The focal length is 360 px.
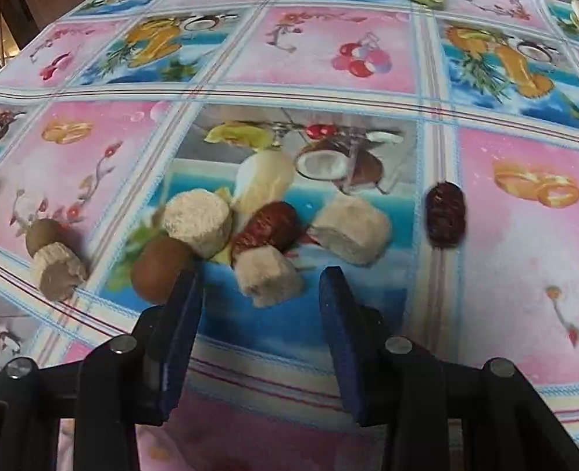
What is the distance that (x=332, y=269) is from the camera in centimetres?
11.9

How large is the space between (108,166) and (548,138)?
25.1cm

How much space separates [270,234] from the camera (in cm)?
13.1

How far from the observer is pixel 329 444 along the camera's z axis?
10.2cm

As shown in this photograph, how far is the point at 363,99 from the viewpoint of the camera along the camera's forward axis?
0.19m

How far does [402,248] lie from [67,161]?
0.637 ft

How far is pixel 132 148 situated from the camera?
185 mm

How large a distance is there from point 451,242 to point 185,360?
10.3 centimetres

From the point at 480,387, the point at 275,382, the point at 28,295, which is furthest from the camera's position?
the point at 28,295

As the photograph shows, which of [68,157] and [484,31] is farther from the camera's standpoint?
[484,31]

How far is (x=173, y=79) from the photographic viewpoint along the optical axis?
21.9 centimetres

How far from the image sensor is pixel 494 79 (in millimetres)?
190

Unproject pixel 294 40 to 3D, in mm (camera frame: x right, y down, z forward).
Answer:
(6, -140, 231)

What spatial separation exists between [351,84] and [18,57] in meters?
0.38

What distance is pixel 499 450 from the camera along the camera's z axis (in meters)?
0.05

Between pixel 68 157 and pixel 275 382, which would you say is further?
pixel 68 157

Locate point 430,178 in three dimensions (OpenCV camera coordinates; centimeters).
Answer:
(6.4, -2.4, 15.3)

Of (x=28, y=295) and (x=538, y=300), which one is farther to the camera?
(x=28, y=295)

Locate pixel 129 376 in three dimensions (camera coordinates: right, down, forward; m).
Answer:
(-0.035, 0.033, 0.071)

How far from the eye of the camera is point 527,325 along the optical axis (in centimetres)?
11.3

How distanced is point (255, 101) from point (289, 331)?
132 millimetres

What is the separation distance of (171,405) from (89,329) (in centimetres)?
7.8

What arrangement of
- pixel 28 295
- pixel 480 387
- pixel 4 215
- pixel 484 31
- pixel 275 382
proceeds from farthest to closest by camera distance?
pixel 484 31
pixel 4 215
pixel 28 295
pixel 275 382
pixel 480 387
